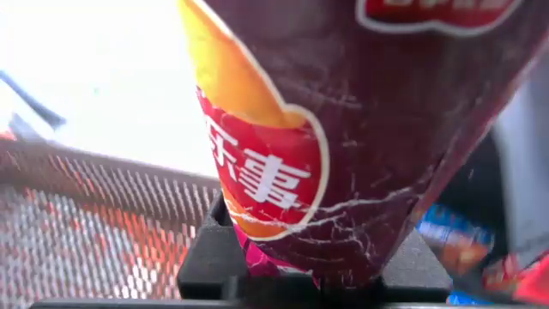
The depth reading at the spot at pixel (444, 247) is 49.2 centimeters.
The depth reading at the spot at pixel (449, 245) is 49.3 centimeters.
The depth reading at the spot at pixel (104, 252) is 29.1 centimeters.
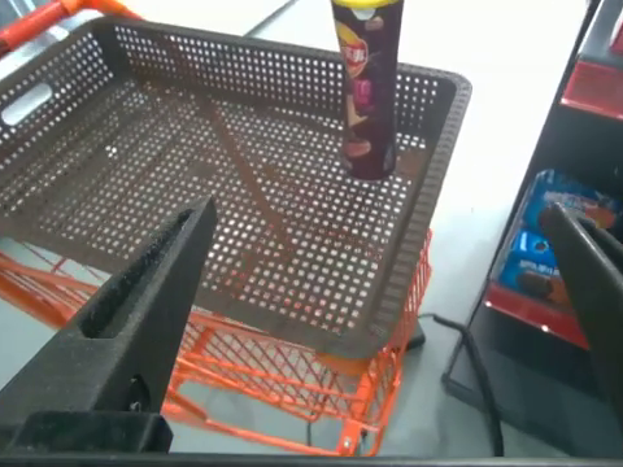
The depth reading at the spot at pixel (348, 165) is 45.8 centimeters.
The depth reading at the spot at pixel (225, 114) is 56.9 centimeters.
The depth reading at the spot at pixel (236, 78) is 56.9 centimeters.
